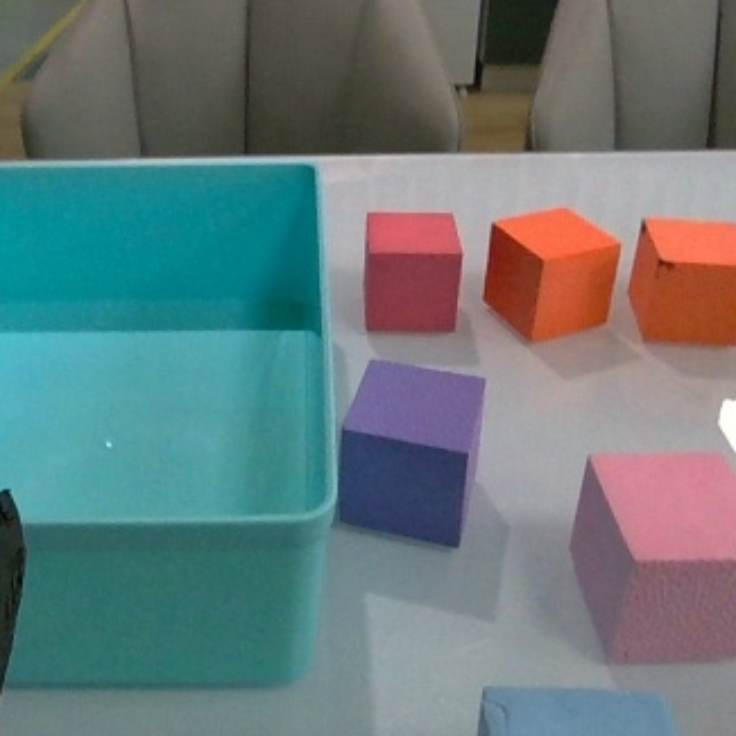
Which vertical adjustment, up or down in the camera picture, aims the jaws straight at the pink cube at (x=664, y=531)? down
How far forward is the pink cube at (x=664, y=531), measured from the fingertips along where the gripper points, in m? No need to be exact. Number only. 0.17
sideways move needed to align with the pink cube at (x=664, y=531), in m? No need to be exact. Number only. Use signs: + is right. +0.14
